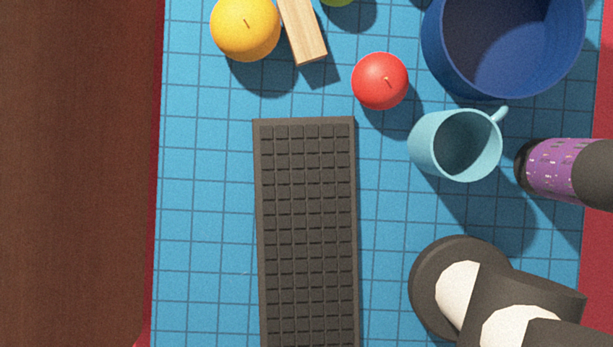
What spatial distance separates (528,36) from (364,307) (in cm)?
41.1

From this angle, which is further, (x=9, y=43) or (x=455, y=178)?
(x=9, y=43)

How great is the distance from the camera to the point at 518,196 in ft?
2.550

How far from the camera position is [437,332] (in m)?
0.747

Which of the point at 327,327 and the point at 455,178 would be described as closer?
the point at 455,178

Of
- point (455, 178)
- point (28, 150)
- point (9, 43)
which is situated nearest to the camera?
point (455, 178)

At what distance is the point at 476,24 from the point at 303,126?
10.15 inches

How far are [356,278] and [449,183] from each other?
0.571ft

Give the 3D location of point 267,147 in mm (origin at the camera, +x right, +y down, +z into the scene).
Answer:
(-49, -32, 736)

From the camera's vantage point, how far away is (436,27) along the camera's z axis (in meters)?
0.672

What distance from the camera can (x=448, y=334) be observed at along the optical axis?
748 millimetres

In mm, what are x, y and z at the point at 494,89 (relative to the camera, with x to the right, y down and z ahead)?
(243, -109, 761)

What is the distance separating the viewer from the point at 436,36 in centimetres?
67.5

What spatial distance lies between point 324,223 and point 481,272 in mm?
224

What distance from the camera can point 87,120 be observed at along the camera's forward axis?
39.74 inches

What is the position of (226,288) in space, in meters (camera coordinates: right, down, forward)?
(-0.103, 0.149, 0.763)

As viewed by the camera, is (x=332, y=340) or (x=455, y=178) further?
(x=332, y=340)

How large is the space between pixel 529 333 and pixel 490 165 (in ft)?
1.052

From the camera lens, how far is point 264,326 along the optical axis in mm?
755

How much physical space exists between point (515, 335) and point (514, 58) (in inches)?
16.19

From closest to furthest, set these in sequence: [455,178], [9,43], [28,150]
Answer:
[455,178], [9,43], [28,150]

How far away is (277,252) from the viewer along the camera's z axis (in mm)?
749

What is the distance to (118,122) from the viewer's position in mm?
1220
